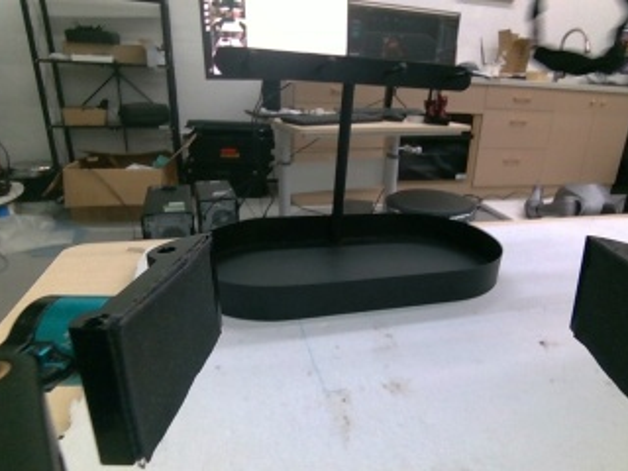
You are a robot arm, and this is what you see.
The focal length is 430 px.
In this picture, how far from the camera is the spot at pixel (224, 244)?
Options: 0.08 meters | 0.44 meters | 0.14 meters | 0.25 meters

0.44 meters

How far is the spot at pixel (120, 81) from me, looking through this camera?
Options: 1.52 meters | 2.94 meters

2.94 meters

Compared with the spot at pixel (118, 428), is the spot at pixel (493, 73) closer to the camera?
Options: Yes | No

No

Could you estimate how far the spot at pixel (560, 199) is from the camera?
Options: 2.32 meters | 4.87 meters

2.32 meters

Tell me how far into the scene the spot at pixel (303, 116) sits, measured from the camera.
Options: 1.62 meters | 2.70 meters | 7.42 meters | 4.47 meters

1.62 meters

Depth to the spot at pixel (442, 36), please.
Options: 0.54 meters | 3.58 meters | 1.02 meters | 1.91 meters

1.91 meters

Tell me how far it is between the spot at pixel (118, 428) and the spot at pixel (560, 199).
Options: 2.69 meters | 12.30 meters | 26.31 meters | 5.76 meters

2.69 meters

